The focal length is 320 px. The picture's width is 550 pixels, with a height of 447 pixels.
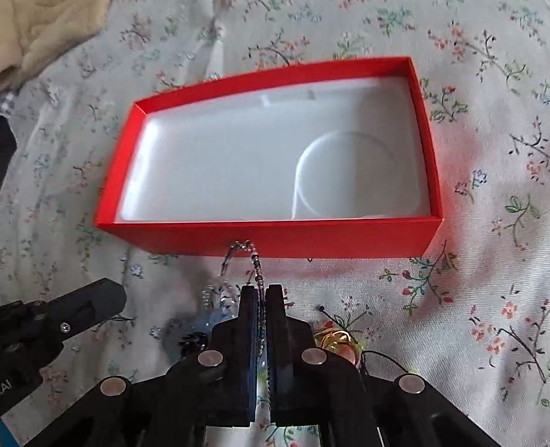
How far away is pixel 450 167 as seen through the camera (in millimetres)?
165

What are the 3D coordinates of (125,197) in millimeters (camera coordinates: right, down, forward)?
(-93, -16, 182)

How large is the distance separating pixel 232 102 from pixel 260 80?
0.93 inches

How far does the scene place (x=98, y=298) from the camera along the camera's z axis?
131mm

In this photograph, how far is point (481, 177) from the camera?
15.4cm

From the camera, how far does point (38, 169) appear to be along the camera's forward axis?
343 mm

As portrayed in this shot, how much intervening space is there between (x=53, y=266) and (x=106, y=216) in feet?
0.461

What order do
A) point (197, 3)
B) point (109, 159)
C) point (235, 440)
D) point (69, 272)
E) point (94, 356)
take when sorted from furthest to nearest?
point (197, 3) > point (109, 159) > point (69, 272) > point (94, 356) > point (235, 440)

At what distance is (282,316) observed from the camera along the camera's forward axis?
0.324 feet

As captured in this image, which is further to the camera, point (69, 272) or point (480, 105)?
point (69, 272)

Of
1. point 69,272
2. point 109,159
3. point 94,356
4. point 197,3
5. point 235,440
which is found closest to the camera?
point 235,440

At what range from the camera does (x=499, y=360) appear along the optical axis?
121 millimetres

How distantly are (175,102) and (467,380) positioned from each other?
240 millimetres

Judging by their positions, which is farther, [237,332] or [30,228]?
[30,228]

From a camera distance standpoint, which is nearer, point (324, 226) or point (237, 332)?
point (237, 332)

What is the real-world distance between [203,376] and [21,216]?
403 mm

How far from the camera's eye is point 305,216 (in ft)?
0.497

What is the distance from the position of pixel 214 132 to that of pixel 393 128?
0.340 ft

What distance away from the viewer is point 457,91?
174 mm

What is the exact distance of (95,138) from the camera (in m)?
0.279

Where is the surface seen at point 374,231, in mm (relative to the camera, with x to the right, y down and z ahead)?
(41, 3, 126)

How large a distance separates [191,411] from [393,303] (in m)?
0.122

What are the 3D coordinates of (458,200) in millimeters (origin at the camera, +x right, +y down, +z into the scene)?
(104, -12, 157)
